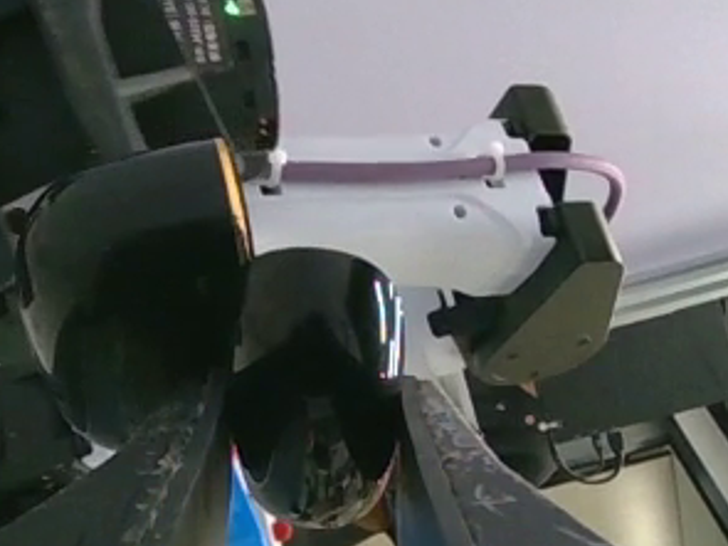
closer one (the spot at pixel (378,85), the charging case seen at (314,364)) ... The charging case seen at (314,364).
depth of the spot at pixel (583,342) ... 493 mm.
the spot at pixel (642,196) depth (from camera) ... 949 mm.
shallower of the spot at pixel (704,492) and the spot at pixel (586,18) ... The spot at pixel (586,18).
